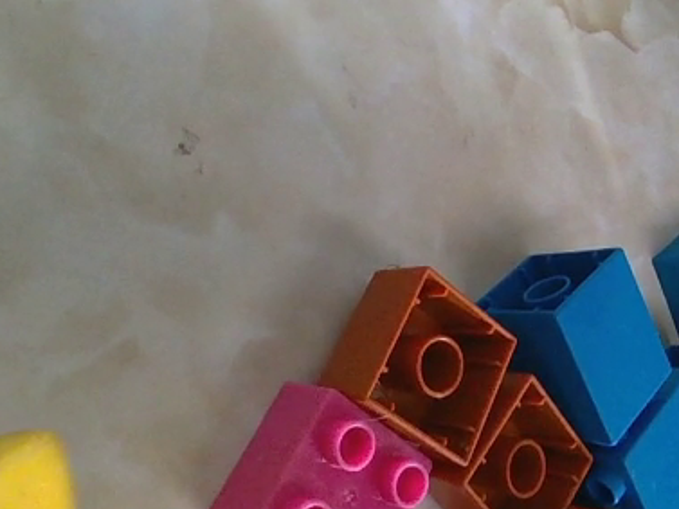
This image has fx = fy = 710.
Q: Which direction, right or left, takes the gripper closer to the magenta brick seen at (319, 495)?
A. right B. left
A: B. left
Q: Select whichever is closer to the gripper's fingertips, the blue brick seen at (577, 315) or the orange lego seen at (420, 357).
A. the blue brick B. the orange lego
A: B. the orange lego
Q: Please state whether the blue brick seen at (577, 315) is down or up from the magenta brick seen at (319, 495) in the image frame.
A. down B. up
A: B. up
